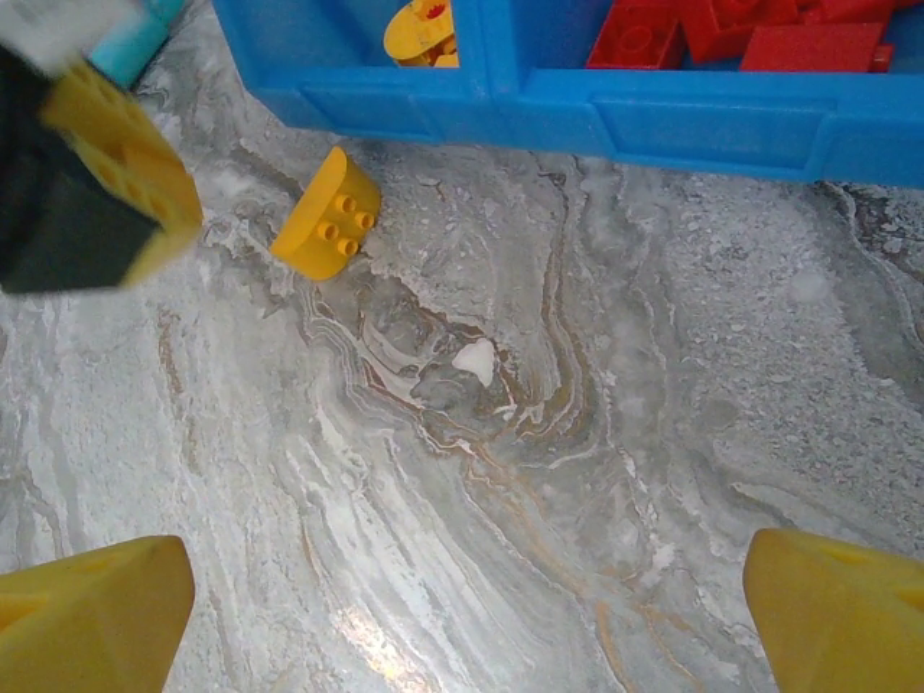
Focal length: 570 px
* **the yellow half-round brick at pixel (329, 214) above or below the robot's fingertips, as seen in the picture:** above
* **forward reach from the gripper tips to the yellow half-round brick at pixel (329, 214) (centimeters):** 20.5
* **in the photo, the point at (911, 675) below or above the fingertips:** below
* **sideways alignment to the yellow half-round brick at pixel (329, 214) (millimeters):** left by 65
